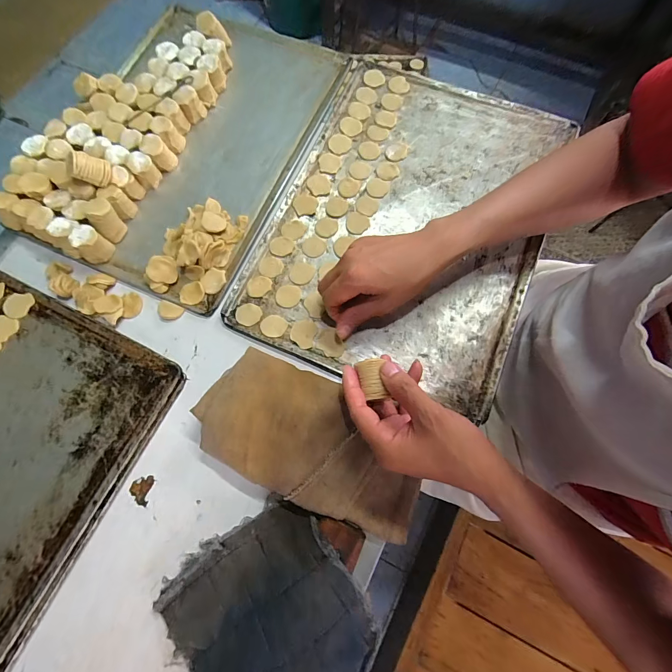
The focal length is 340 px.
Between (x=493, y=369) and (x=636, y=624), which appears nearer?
(x=636, y=624)

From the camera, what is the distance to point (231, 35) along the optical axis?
0.540 meters

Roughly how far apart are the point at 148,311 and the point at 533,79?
2.041 metres

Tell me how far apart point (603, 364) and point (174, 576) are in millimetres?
448

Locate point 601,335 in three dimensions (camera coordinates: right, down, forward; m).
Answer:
(0.231, 0.000, 0.299)

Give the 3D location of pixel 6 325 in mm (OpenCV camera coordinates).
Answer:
(-399, -13, 416)

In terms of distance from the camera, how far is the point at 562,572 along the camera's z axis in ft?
0.905

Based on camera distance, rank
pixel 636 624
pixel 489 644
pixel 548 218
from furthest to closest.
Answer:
1. pixel 489 644
2. pixel 548 218
3. pixel 636 624

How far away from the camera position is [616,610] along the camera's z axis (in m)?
0.264

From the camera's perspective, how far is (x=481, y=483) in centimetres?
27.0

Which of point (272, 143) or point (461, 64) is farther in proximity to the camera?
point (461, 64)

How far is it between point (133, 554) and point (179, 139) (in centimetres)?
52.1

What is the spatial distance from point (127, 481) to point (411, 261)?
0.380 meters

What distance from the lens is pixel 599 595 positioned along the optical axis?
10.51 inches

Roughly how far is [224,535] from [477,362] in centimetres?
32.6

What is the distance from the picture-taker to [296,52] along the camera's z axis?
1.773 feet

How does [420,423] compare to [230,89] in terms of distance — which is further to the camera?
[230,89]

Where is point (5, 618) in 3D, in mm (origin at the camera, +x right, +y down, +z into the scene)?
(-322, 275, 334)

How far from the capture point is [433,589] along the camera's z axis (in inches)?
33.27

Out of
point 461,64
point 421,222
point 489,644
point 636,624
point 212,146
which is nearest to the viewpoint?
point 636,624

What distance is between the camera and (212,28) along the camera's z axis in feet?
1.665

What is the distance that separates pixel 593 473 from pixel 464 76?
1.978 m

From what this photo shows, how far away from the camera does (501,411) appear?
43.9cm
